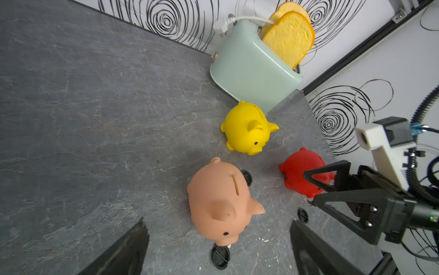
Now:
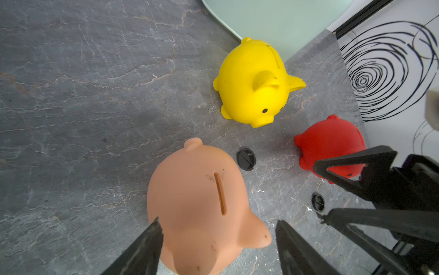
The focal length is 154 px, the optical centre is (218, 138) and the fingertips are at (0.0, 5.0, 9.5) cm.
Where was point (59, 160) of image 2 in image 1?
[134, 172]
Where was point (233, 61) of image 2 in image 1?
[234, 114]
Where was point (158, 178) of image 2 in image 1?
[196, 179]
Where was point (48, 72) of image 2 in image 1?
[129, 121]
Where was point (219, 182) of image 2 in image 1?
[234, 178]
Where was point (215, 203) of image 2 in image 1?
[232, 188]
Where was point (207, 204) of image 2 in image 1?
[229, 188]
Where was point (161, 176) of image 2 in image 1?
[200, 176]
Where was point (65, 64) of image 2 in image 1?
[138, 117]
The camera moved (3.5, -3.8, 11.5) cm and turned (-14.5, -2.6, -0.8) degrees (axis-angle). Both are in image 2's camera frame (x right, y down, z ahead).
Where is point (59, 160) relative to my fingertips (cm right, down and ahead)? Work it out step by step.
In image 1: (134, 172)
Lens distortion: small
Without the rotation = (134, 172) rotated by (14.5, 2.6, 0.8) degrees = (144, 131)
Shift in x = 144 - 59 = 85 px
Pixels from centre = 144 - 218 = -74 px
Depth = (focal length · move right - pixels from centre · move ahead) / shift = (154 · 3.5 - (-74) · 11.5) / 85 = (539 - (-851)) / 85 = 1390 / 85 = 16.4 cm
Right of the camera ≈ -16.9 cm
Down from the camera ≈ 2.1 cm
From the fingertips = (right, down, depth) - fingertips = (-16.9, 2.1, 16.4) - (0.0, 5.0, 9.5) = (-16.9, -2.9, 6.9) cm
Between the fingers? no
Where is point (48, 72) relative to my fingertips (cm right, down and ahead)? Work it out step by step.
In image 1: (129, 121)
Lens distortion: small
Without the rotation = (129, 121) rotated by (14.5, 2.6, 0.8) degrees = (133, 79)
Shift in x = 133 - 48 = 85 px
Pixels from centre = 133 - 218 = -85 px
Depth = (focal length · move right - pixels from centre · move ahead) / shift = (154 · 3.5 - (-85) · 11.5) / 85 = (539 - (-977.5)) / 85 = 1516.5 / 85 = 17.8 cm
Right of the camera ≈ -19.7 cm
Down from the camera ≈ -7.3 cm
From the fingertips = (right, down, depth) - fingertips = (-19.7, -7.3, 17.8) - (0.0, 5.0, 9.5) = (-19.7, -12.3, 8.3) cm
Between the fingers? no
